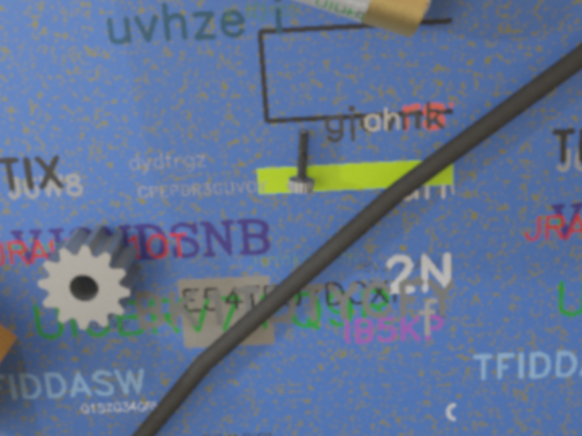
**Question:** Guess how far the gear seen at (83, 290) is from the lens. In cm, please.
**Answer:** 25.0cm

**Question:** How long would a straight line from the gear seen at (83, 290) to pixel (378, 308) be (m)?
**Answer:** 0.085m

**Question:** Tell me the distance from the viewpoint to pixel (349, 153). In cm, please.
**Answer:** 24.4cm

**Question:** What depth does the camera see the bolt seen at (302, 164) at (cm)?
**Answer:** 24.1cm

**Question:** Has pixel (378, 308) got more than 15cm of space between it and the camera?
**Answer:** yes

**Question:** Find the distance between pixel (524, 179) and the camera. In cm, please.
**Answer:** 24.5cm

